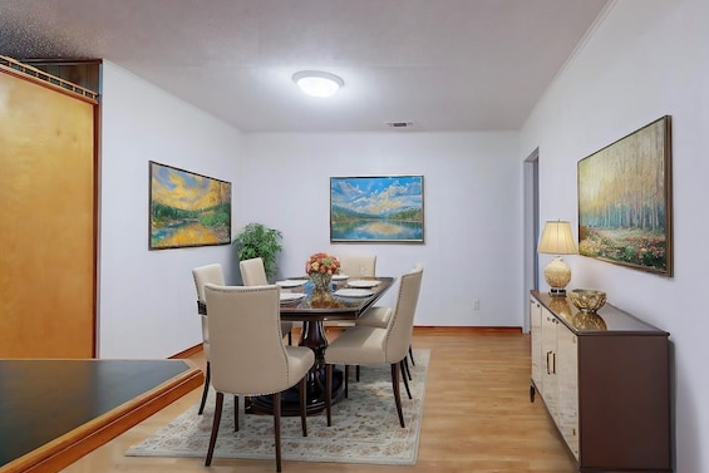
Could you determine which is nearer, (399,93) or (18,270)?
(18,270)

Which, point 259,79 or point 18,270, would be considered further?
point 259,79

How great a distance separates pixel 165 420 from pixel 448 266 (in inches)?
152

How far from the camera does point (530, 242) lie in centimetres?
553

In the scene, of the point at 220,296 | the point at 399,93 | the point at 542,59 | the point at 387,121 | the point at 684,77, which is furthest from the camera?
the point at 387,121

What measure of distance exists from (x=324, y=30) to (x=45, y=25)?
1.78 m

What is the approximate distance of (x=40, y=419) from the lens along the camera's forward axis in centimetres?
90

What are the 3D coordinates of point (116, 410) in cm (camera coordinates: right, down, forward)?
(-50, 36, 93)

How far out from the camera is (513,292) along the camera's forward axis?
5664 millimetres

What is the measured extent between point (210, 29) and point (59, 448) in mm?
2732

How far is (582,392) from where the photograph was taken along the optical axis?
6.31 feet

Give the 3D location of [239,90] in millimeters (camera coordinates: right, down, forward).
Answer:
(-1090, -1377, 4202)

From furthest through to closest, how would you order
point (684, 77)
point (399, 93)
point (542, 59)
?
point (399, 93) > point (542, 59) > point (684, 77)

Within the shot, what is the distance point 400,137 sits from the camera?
5846 mm

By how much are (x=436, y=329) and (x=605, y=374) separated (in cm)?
390

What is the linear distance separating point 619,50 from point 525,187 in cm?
320

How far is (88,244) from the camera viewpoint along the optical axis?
3370 millimetres

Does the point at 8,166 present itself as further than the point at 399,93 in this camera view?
No

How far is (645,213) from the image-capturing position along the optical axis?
2097 millimetres

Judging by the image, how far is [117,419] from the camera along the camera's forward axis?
919 mm

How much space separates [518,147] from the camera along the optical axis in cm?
566

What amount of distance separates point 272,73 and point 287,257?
2.90 m

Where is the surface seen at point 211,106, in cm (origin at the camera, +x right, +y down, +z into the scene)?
(-152, -139, 474)
